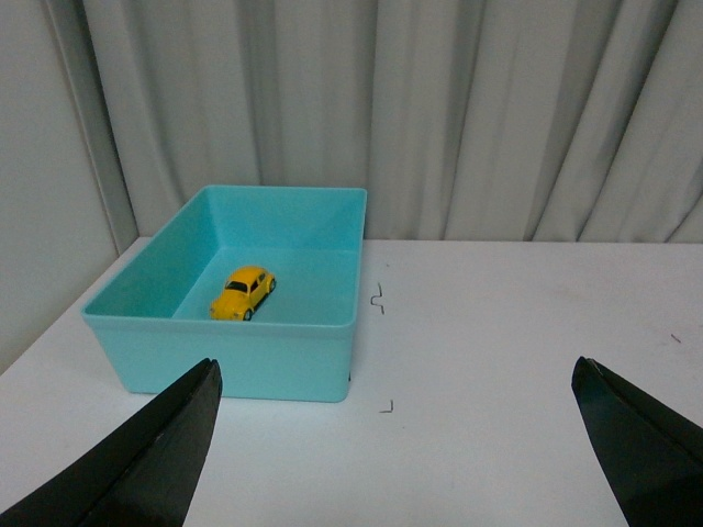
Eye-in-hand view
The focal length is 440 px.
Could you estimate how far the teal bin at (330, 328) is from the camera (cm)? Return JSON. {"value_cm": 35.6}
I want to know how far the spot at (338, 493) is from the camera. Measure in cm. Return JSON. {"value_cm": 34.3}
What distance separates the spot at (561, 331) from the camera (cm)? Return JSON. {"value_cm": 52.2}
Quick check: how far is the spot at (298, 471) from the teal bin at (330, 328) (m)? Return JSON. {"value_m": 0.121}
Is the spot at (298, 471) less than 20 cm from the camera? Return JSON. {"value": false}
